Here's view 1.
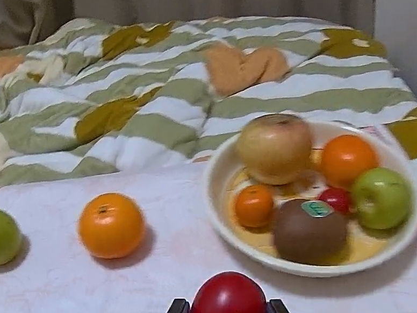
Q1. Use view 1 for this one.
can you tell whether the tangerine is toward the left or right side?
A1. left

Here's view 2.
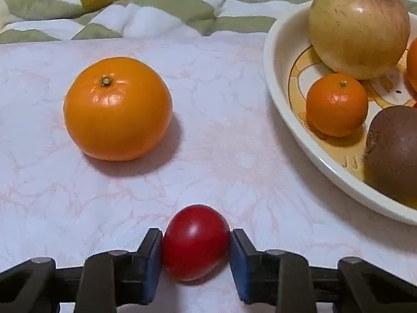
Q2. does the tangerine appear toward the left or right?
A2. left

